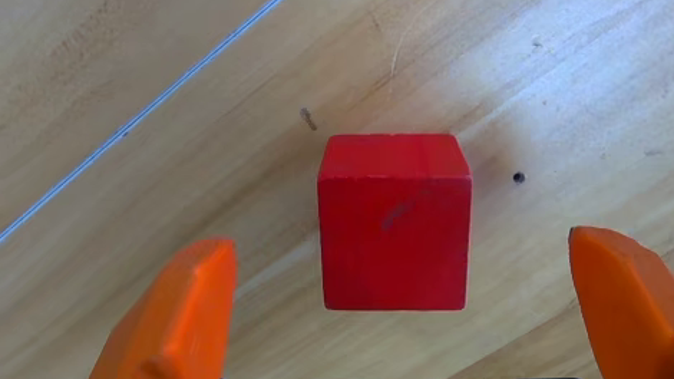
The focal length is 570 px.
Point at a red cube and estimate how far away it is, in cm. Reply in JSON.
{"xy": [393, 191], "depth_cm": 14.5}
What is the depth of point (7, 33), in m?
0.171
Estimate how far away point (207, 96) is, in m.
0.177
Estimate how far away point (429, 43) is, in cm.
17.0
